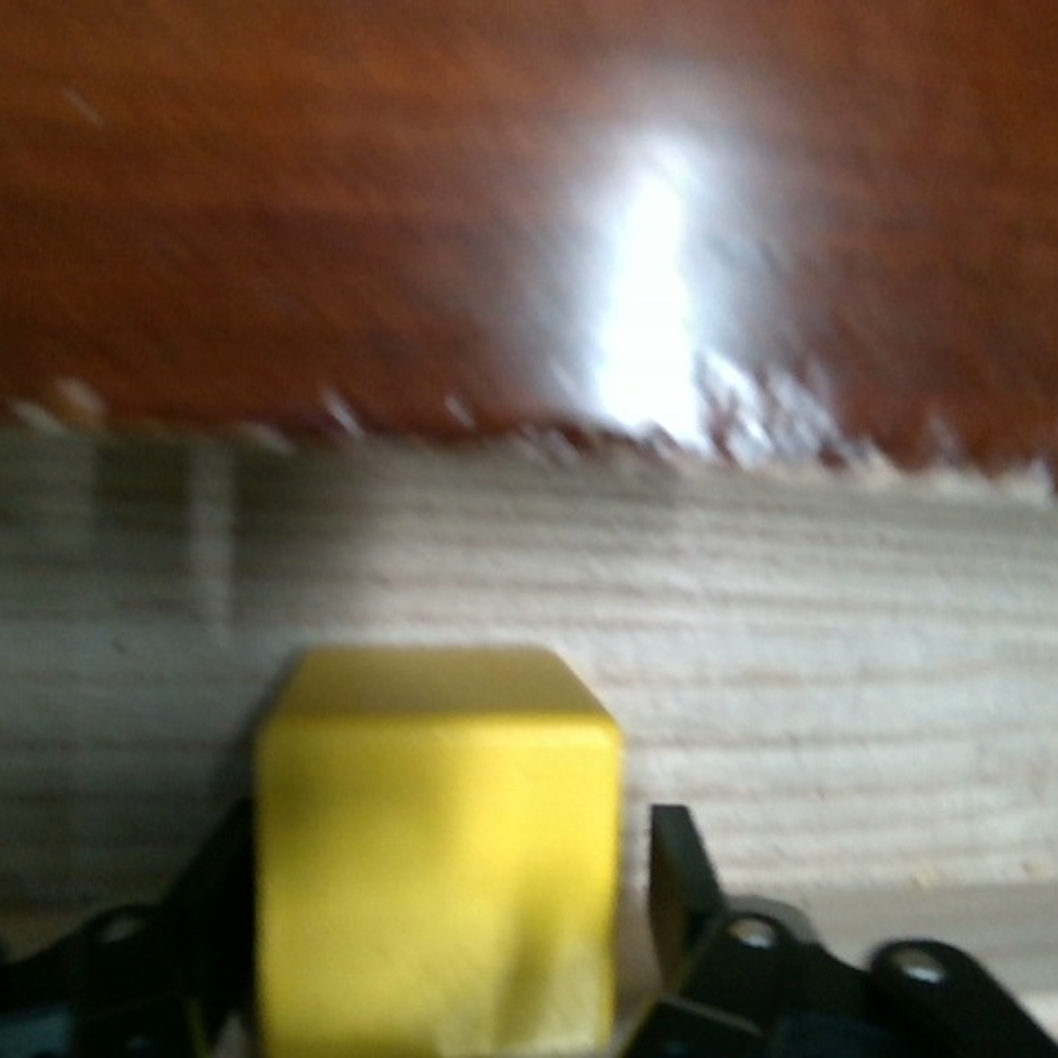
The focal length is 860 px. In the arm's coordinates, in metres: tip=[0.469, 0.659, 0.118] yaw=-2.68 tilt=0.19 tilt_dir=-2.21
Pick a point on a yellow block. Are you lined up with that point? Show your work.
Yellow block: pixel (439, 851)
Where the gripper would land: (469, 842)
Error right in the picture ≈ -0.009 m
Error up in the picture ≈ 0.017 m
Picture right, in the arm's axes = (cos(yaw), sin(yaw)) = (cos(-2.68), sin(-2.68)) = (-0.895, -0.445)
Picture up, in the arm's axes = (-sin(yaw), cos(yaw)) = (0.445, -0.895)
Move = error right * picture right + error up * picture up = -0.009 * (-0.895, -0.445) + 0.017 * (0.445, -0.895) = (0.016, -0.011) m
Goal = tip + move = (0.469, 0.659) + (0.016, -0.011) = (0.485, 0.648) m
Distance to move = sqrt(0.016^2 + (-0.011)^2) = 0.019 m
Lined up (within 0.02 m)? 0.019 < 0.02, so yes
